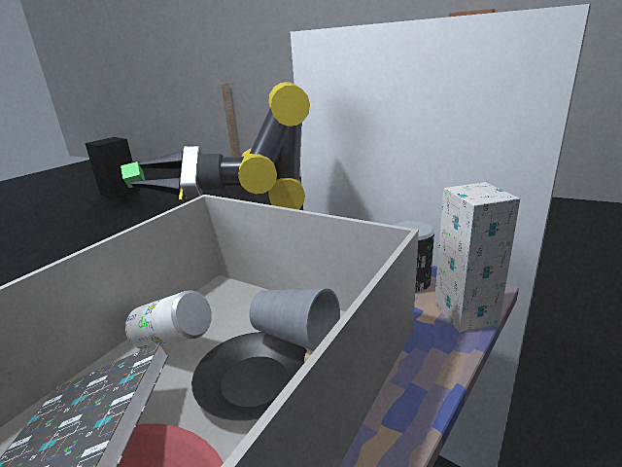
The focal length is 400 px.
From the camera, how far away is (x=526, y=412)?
1.23 meters

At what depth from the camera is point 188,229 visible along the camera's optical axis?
2.344 ft

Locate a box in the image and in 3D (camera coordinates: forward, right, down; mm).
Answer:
(474, 254), at (557, 226, 29)

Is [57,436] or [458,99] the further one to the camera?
[458,99]

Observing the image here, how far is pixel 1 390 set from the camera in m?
0.49

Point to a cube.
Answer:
[132, 173]

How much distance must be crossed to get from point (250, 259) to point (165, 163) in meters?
0.28

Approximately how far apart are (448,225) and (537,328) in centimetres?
125.4

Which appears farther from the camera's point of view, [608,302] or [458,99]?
[608,302]

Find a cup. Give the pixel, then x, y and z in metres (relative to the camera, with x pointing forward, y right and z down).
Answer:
(293, 314), at (0.520, -0.022, 0.104)

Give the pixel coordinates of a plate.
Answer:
(245,376)

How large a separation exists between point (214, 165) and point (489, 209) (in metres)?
0.51

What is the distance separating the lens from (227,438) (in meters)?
0.47

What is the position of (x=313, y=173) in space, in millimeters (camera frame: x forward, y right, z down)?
(1023, 6, -151)

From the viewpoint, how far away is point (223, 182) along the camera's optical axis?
32.31 inches

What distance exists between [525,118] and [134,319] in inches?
27.80

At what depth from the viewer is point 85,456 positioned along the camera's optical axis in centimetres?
36.0

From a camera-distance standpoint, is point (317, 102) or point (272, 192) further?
point (317, 102)

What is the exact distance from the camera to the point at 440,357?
567mm

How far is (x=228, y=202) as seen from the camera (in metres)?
0.71

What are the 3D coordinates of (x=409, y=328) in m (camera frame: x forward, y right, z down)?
(0.604, 0.147, 0.142)
